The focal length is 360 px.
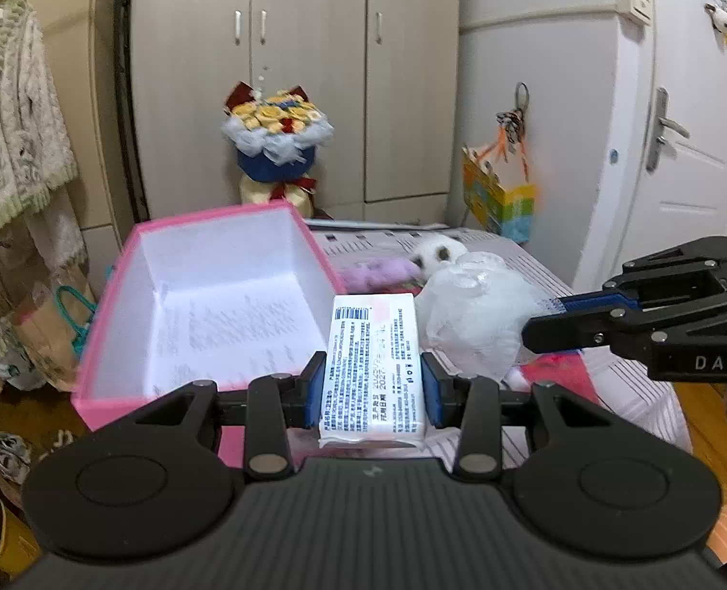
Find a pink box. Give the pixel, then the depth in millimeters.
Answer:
(126, 268), 320 millimeters

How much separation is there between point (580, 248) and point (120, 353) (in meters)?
0.920

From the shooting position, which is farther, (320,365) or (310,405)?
(320,365)

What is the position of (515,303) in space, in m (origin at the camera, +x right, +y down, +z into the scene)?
(0.073, 0.005, 0.161)

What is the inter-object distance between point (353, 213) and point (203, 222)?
0.853 m

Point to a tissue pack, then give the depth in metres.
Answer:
(373, 363), 0.135 metres

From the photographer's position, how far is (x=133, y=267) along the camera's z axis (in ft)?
1.137

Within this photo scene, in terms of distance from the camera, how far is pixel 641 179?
2.193 feet

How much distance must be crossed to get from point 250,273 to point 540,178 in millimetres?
793

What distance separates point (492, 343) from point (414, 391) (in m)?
0.059

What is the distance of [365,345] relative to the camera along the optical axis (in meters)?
0.142

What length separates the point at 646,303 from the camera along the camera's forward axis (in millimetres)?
148

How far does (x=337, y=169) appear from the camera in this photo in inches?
43.66

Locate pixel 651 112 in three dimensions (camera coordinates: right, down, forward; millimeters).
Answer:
(701, -433, 565)

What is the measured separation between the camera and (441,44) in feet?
3.204

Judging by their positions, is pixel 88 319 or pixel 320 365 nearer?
pixel 320 365

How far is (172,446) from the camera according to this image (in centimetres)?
6.2

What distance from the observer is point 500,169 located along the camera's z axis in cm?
82.8

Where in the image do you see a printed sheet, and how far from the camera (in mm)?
(233, 325), 399 mm

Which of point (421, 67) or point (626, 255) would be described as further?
point (421, 67)
